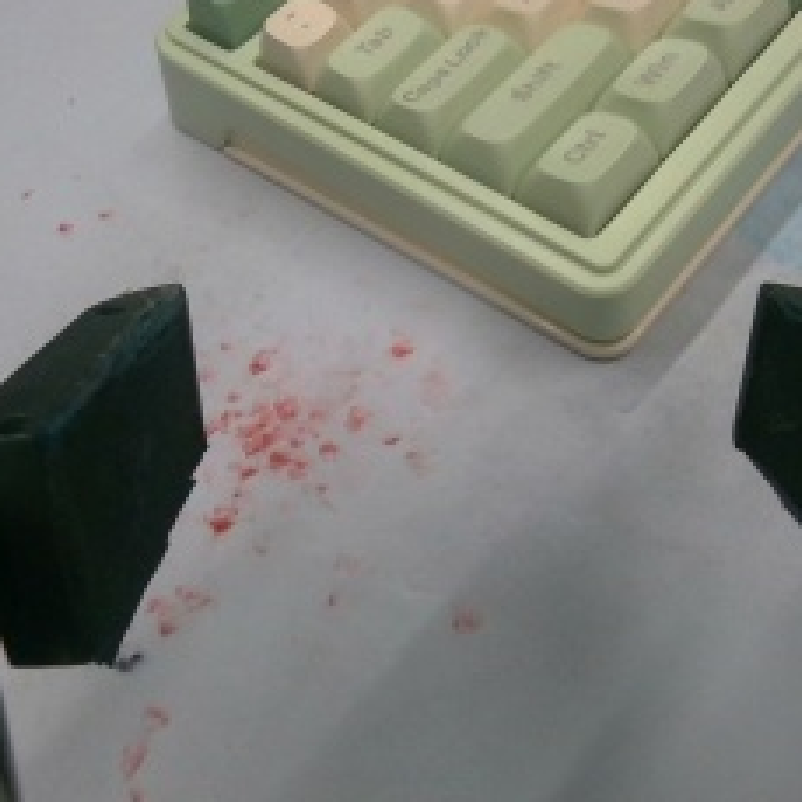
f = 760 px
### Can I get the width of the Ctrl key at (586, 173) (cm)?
About 2.2 centimeters.

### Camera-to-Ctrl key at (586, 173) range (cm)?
About 13.5 centimeters.

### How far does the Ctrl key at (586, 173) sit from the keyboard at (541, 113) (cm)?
About 1.8 centimeters.

